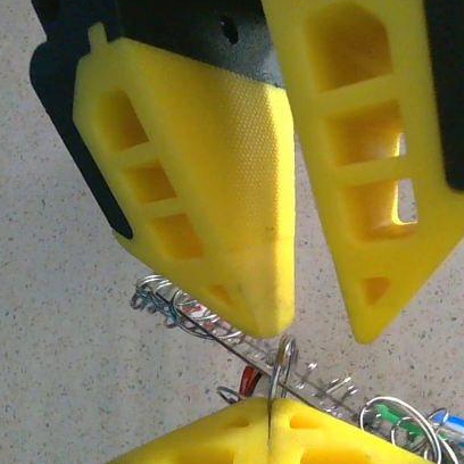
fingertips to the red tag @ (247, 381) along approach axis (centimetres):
18.7
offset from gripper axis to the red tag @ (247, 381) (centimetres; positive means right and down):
(-1.7, 15.9)
